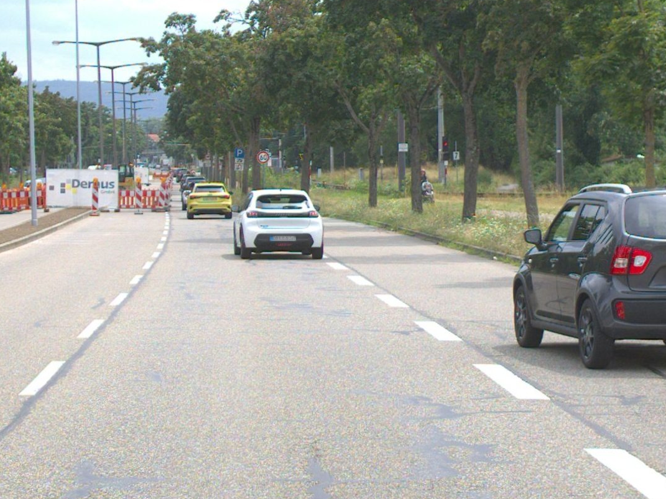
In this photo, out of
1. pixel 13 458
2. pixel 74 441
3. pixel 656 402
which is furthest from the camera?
pixel 656 402

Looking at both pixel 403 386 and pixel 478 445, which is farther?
pixel 403 386

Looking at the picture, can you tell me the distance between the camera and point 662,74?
114 feet

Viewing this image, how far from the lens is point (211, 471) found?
462 inches

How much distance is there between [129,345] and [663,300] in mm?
5574

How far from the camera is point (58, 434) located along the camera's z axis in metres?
13.3

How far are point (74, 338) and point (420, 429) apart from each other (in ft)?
27.0

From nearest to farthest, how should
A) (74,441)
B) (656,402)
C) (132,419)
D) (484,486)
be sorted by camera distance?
1. (484,486)
2. (74,441)
3. (132,419)
4. (656,402)

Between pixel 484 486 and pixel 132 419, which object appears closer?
pixel 484 486

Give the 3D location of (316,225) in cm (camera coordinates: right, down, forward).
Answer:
(-33, -48, 4330)

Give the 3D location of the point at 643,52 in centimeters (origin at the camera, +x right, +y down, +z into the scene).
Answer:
(497, -314, 3423)

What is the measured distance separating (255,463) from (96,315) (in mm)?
12839

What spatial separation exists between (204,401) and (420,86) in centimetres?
5600

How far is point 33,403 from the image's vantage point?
15195mm

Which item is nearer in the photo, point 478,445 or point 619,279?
point 478,445

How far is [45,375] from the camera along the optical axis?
56.9ft

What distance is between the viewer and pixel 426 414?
48.1 ft

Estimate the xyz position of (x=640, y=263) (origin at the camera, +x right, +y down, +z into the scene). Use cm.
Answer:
(252, 12, 1752)

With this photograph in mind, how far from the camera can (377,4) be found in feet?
195

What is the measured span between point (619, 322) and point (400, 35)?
52.0 m

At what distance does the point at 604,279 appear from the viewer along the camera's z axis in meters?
17.6

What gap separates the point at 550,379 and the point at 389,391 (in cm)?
176

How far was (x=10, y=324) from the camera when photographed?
23.3 metres
